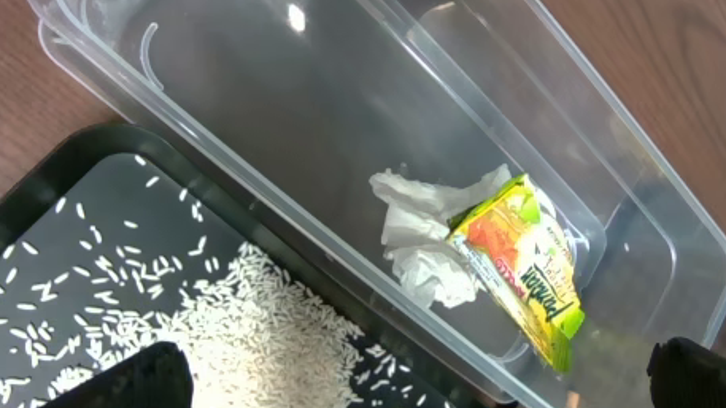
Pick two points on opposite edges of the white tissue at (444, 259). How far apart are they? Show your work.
Actual span ≈ 6.4 cm
Edges: (441, 186), (447, 305)
Span in pixels = √((447 - 441)² + (305 - 186)²) = 119 px
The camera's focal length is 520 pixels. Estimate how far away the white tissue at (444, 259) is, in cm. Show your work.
Distance from the camera = focal length × actual span / span in pixels = 520 × 6.4 / 119 = 28.0 cm
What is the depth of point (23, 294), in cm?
21.8
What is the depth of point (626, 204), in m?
0.296
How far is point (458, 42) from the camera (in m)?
0.285
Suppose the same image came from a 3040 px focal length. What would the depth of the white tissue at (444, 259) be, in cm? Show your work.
Distance from the camera = focal length × actual span / span in pixels = 3040 × 6.4 / 119 = 163.5 cm
